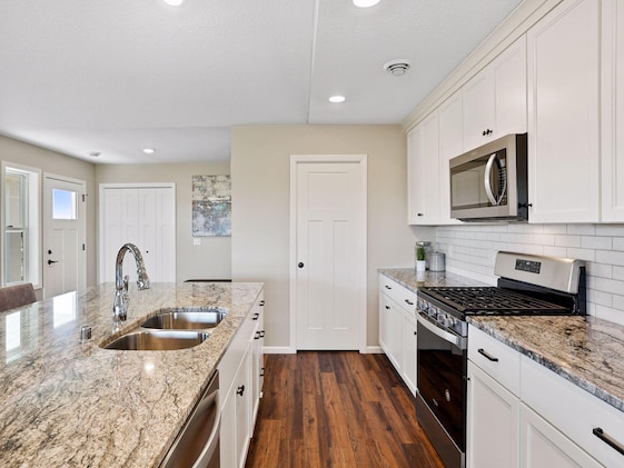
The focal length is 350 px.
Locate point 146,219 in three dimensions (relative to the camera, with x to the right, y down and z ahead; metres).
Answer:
(-2.82, -0.24, 5.81)

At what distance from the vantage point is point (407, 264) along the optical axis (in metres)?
3.67

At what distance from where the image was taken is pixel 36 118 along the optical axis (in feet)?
10.9

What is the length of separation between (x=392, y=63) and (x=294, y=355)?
2775 mm

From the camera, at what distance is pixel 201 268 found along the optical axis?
230 inches

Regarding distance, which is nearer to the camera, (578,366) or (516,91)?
(578,366)

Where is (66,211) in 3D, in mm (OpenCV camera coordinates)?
(-3712, -335, 5102)

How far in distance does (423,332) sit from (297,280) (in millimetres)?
1686

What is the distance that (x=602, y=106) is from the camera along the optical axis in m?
1.35

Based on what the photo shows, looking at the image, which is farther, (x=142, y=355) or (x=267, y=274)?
(x=267, y=274)

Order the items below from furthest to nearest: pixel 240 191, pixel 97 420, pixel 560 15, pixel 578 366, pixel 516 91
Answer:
pixel 240 191
pixel 516 91
pixel 560 15
pixel 578 366
pixel 97 420

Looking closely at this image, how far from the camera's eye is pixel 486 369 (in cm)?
155

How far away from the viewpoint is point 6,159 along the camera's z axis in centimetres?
402

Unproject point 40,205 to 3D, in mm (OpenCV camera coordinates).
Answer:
(-3652, -388, 4530)

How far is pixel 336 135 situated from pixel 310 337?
2.13 metres

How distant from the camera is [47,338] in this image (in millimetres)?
1305

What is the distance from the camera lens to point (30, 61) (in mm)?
2211

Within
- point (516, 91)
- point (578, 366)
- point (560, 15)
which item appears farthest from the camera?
point (516, 91)

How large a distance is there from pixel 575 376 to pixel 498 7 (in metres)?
1.68

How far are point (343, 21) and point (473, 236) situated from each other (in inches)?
75.9

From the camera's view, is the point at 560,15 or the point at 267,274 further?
the point at 267,274

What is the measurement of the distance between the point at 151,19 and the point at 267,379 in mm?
2734

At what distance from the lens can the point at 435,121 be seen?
2.88 meters
